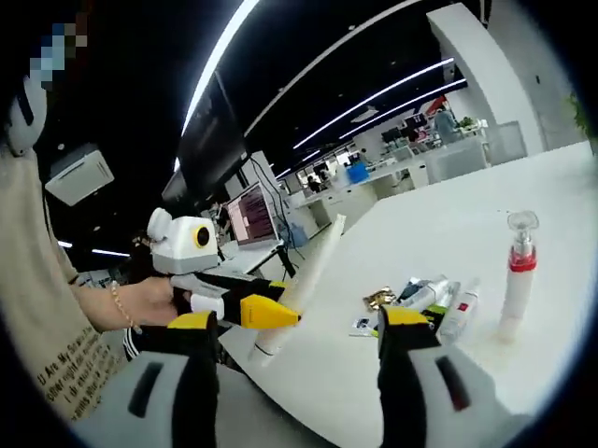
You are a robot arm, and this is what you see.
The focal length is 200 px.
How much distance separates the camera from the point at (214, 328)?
9.1 cm
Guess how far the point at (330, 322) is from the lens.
37.4 cm
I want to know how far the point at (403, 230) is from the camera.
61.1 cm
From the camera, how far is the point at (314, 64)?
211.8 cm
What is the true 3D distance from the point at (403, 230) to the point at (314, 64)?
274.7 cm
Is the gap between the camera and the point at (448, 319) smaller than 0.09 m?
nope
